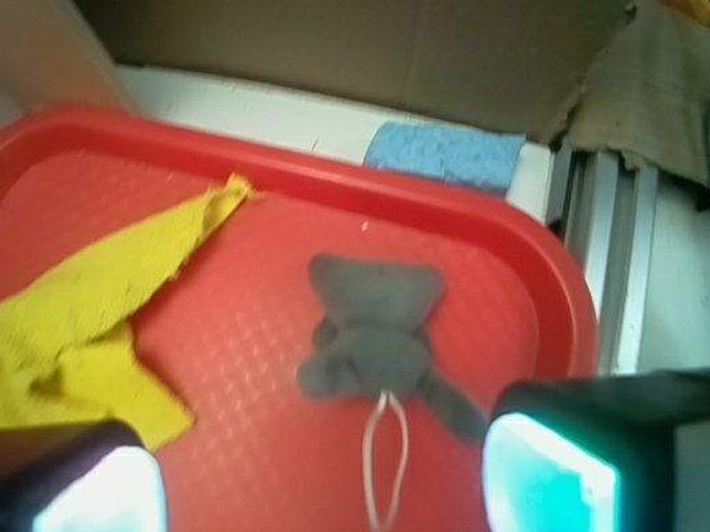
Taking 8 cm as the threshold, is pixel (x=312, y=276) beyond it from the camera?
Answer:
Yes
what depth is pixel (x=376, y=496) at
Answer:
17 cm
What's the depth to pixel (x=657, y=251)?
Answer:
22 cm
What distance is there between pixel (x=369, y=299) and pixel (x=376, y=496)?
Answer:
8 cm
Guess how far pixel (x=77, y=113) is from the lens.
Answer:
21 cm
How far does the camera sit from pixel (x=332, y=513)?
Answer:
17 cm
